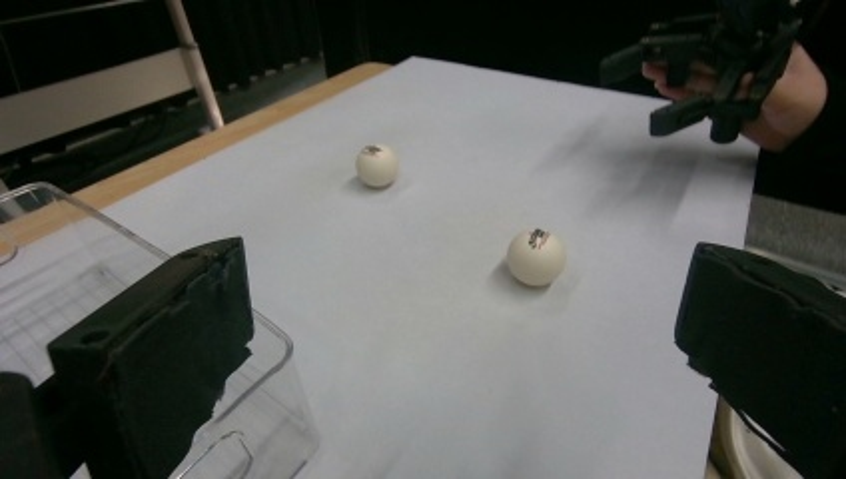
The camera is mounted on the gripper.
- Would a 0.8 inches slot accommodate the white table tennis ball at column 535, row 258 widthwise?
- No
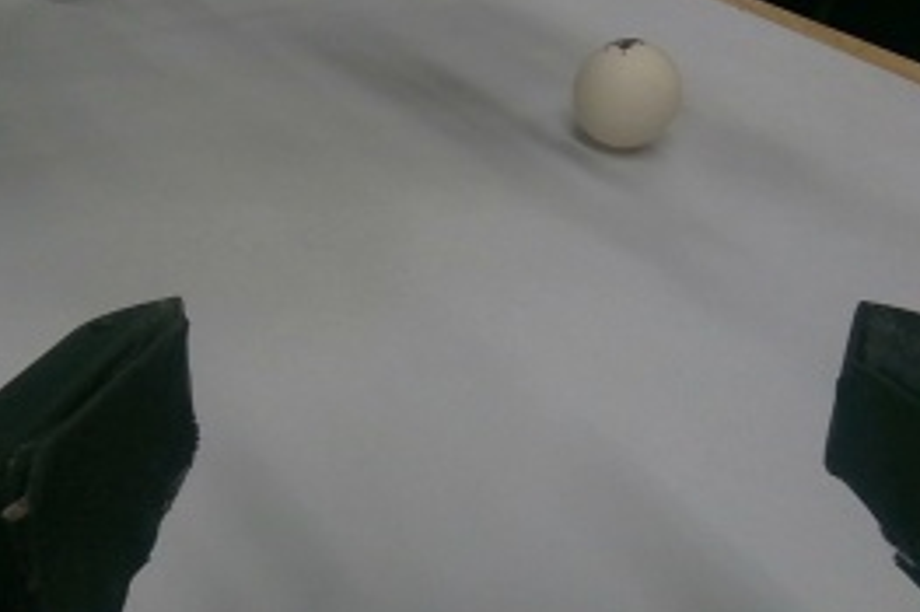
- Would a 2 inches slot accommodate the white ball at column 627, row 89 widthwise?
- Yes
